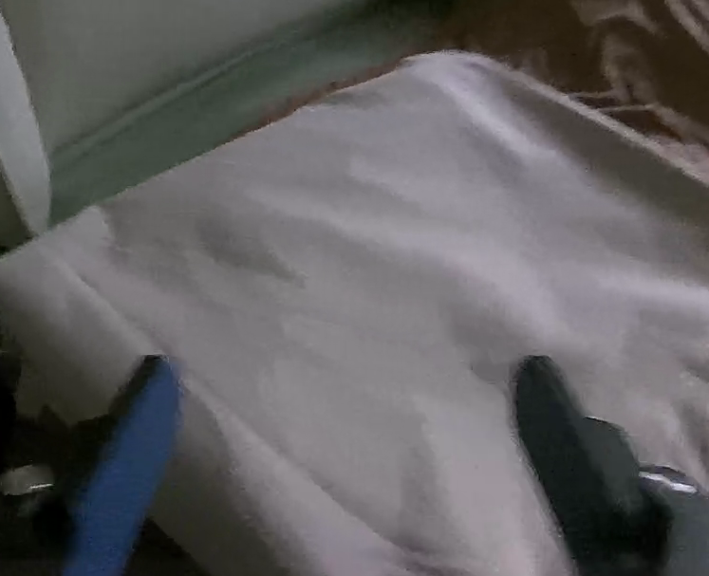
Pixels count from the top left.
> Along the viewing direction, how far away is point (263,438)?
Point (263,438) sits about 197 mm away.
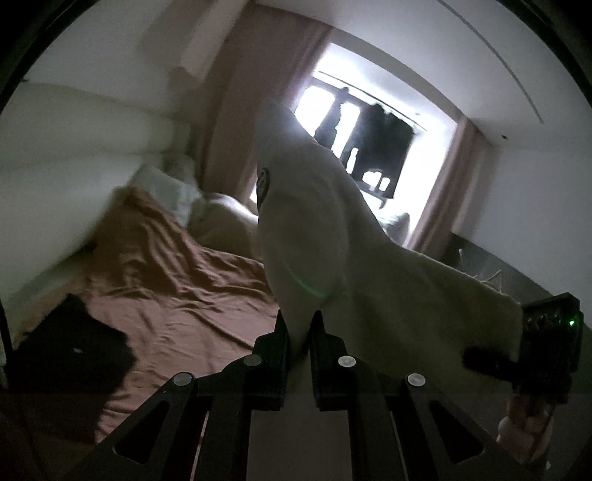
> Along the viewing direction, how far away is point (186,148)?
Point (186,148) sits about 1416 mm away.
